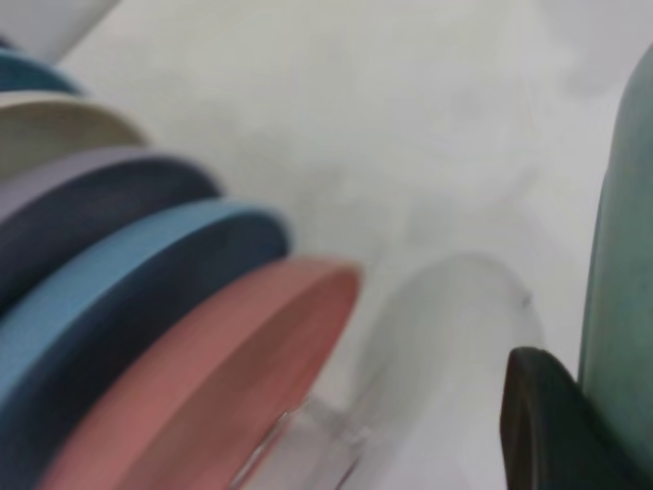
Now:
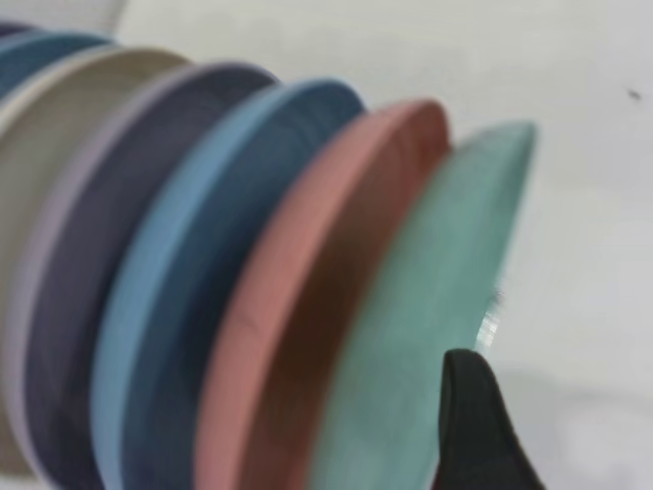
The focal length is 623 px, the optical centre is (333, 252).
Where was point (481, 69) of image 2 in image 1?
[395, 228]
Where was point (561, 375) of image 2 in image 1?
out of view
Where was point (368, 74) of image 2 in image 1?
[296, 188]
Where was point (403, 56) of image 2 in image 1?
[332, 186]
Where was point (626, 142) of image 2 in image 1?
[493, 345]
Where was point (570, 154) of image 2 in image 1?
[443, 336]
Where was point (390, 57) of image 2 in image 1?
[320, 182]
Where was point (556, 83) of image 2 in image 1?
[453, 267]
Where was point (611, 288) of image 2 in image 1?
[435, 476]
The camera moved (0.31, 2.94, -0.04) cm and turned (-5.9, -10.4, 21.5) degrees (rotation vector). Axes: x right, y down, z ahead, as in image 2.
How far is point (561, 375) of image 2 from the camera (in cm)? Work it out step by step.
Match in image 1: out of view, so can't triangulate
Depth ≈ 34.0 cm
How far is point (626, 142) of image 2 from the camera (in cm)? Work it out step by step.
Match in image 1: (493, 345)
Lens distortion: small
Without the rotation = (493, 345) rotated by (5.9, 10.4, -21.5) degrees = (630, 195)
Disparity in y = 195 - 142 = 53 px
Pixels from centre = 195 - 252 = -57 px
Depth = (focal length * move down - pixels from centre * move ahead) / disparity = (623 * 2.94 - (-57) * (-0.04)) / 53 = (1831.62 - 2.28) / 53 = 1829.34 / 53 = 34.5 cm
